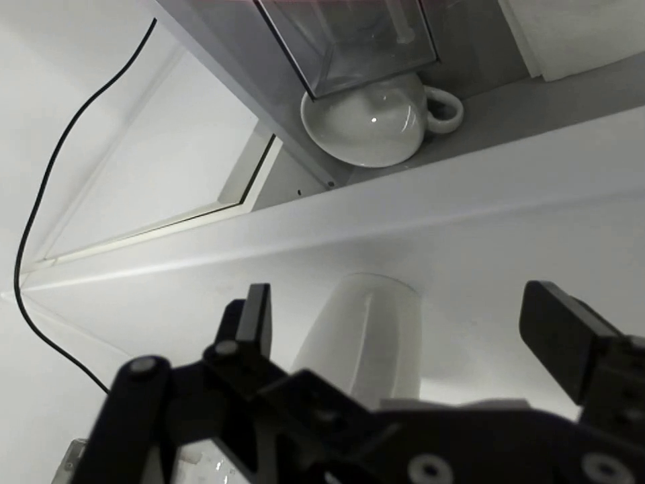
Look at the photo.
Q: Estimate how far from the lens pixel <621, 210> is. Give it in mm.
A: 151 millimetres.
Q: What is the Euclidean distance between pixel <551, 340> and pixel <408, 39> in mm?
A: 203 millimetres.
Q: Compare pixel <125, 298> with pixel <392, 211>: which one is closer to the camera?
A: Pixel <392, 211>.
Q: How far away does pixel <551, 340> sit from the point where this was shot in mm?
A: 140 millimetres.
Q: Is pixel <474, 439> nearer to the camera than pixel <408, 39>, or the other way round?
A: Pixel <474, 439>.
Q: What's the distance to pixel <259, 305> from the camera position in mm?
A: 139 millimetres.
